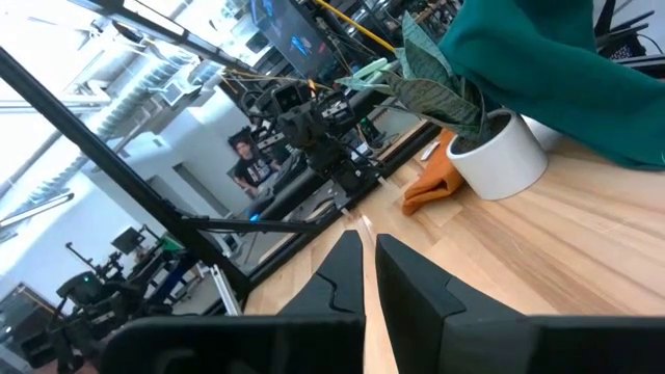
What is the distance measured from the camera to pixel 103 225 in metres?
4.955

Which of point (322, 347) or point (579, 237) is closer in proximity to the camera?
point (322, 347)

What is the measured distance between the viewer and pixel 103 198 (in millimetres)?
4952

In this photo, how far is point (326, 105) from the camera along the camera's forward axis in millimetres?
615

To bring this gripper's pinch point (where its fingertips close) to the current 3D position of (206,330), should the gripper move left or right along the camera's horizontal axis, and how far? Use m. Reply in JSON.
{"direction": "left", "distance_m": 0.023}

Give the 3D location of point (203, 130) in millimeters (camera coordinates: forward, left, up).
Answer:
(5005, 1880, 892)

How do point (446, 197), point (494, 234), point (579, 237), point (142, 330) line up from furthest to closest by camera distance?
1. point (446, 197)
2. point (494, 234)
3. point (579, 237)
4. point (142, 330)

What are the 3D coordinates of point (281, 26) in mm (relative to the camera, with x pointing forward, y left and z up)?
(1200, 173, 587)

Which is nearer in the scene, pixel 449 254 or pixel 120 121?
pixel 449 254

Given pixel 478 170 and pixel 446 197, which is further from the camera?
pixel 446 197

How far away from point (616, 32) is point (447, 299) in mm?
1180

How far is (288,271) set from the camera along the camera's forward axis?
2.460 feet

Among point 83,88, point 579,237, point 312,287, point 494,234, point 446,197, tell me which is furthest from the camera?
point 83,88

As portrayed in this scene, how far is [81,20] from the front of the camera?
12.189 feet

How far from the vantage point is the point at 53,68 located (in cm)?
384.5

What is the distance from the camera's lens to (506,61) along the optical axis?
1.121ft

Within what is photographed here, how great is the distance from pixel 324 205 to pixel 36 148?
5132mm

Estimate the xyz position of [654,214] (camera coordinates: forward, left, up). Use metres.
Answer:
(0.266, -0.260, -0.019)

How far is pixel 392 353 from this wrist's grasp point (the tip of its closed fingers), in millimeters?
283

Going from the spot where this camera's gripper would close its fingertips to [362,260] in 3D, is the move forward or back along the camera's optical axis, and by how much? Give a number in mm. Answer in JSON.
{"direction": "back", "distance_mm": 27}

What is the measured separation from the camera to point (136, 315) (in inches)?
33.14

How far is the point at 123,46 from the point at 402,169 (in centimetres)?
498.5

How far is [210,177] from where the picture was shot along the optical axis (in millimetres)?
5151

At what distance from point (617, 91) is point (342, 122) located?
393 millimetres

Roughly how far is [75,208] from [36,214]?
1.464 feet

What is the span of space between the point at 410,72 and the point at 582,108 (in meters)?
0.178

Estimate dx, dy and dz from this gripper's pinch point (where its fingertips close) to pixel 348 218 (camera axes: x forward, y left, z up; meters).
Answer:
(0.634, -0.032, -0.044)
